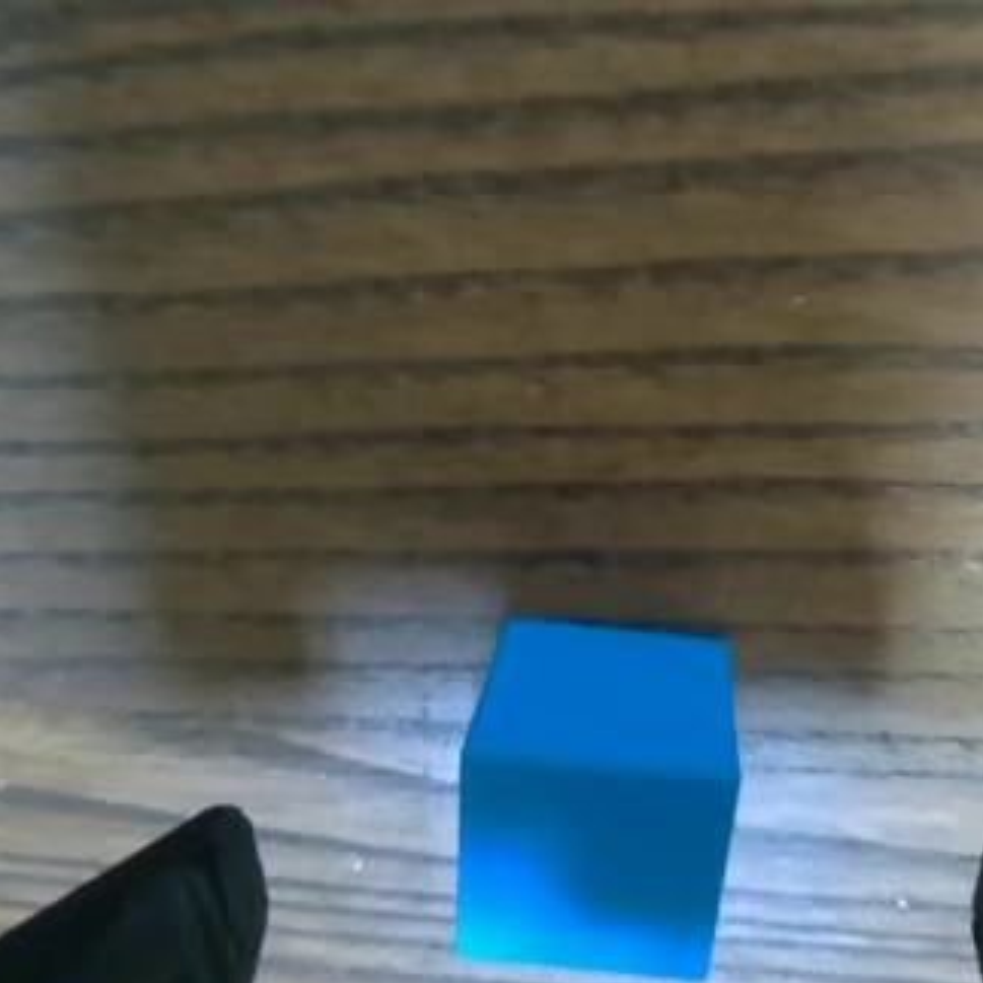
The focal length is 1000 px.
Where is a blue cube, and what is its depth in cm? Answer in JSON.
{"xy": [598, 795], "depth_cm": 9.3}
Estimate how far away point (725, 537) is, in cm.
11.0
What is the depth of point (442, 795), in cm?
12.4
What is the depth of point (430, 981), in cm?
13.7
